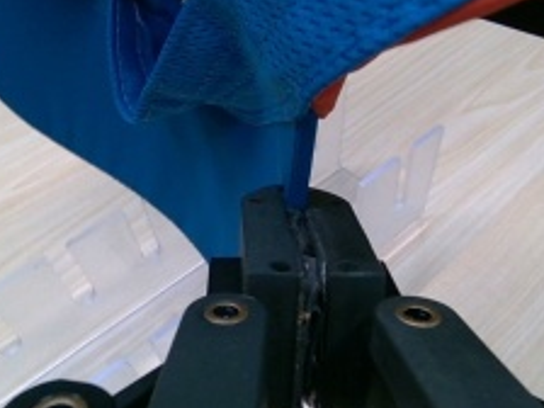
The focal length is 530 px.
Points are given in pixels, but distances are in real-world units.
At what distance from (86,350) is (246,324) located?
211 millimetres

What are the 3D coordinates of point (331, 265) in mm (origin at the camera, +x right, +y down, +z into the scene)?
(9, 10, 83)

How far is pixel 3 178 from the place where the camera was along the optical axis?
354mm

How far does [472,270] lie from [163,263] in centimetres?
16.5

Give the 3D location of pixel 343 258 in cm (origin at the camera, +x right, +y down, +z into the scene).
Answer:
(1.1, 0.9, 8.5)

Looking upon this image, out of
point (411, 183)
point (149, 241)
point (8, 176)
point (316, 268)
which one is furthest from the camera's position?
point (8, 176)

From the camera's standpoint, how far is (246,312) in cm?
7.3

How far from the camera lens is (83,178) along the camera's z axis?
1.154ft

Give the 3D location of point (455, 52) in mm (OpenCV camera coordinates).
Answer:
(156, -130, 458)

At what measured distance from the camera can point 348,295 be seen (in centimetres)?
8.1

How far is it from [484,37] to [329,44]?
1.445 ft

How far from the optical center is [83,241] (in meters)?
0.23

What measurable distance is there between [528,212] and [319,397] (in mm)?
274

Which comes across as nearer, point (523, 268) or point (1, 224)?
point (523, 268)

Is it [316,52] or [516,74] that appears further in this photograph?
[516,74]

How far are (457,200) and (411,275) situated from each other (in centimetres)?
6.9

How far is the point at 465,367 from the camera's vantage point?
0.06 m

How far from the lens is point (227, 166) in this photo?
160 mm

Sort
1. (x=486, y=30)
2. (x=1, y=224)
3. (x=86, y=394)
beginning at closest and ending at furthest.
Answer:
(x=86, y=394), (x=1, y=224), (x=486, y=30)

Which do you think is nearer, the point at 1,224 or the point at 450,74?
the point at 1,224

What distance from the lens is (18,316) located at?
22.0 cm

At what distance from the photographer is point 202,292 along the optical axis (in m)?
0.28

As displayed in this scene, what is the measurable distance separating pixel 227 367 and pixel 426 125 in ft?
1.15
